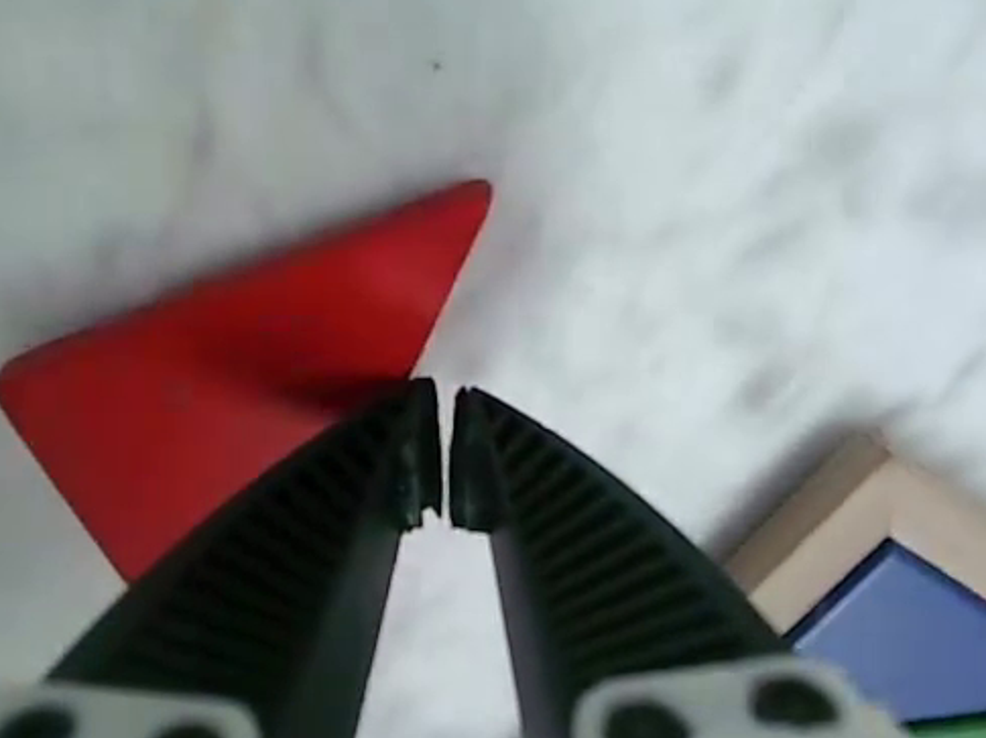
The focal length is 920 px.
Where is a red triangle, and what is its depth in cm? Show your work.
Position in the image: (153, 411)
Endpoints: (53, 483), (457, 185)
Apparent size = √((457 − 53)² + (483 − 185)²) = 502 px
Actual size ≈ 7.7 cm
Distance = focal length × actual size ÷ apparent size = 920 × 7.7 ÷ 502 = 14.1 cm
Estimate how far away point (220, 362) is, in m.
0.137
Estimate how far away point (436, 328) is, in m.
0.135
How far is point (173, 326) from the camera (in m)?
0.135
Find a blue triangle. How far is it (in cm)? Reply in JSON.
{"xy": [926, 649], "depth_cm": 14.5}
